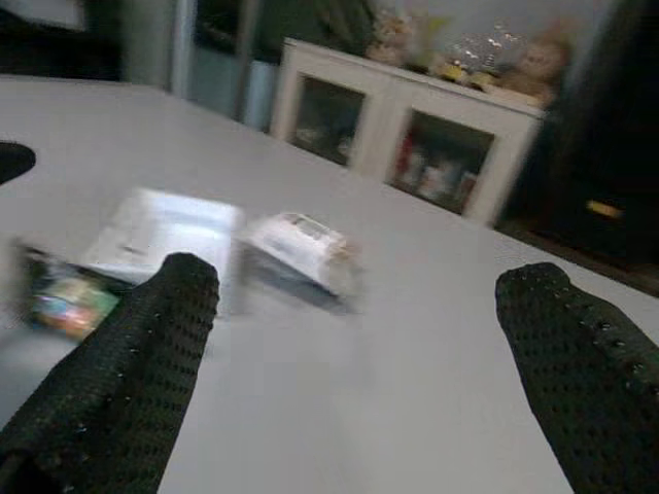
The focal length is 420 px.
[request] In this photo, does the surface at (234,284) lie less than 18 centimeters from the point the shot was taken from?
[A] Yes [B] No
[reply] B
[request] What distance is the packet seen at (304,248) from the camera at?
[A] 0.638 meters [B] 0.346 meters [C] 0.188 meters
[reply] B
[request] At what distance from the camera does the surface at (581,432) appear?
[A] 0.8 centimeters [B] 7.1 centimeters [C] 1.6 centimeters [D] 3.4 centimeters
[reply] B
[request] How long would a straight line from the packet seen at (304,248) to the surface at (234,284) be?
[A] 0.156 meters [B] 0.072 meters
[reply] B
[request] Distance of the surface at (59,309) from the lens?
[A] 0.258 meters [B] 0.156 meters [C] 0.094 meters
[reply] A
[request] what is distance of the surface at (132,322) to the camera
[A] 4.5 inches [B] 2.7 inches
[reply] B
